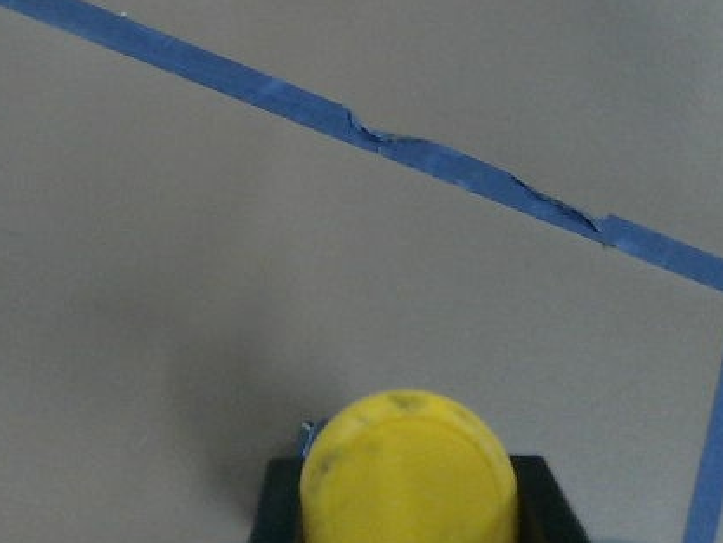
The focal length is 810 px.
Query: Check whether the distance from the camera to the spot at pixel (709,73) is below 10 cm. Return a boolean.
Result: False
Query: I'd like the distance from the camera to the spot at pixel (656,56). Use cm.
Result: 24.9
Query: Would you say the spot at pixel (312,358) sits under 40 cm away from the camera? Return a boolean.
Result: True
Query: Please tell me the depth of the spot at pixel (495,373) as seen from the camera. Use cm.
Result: 22.8
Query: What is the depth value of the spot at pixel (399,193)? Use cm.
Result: 22.7
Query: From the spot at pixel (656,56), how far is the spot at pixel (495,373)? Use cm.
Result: 11.2
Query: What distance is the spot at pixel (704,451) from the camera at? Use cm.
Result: 24.0
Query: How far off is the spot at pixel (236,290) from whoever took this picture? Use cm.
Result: 21.5
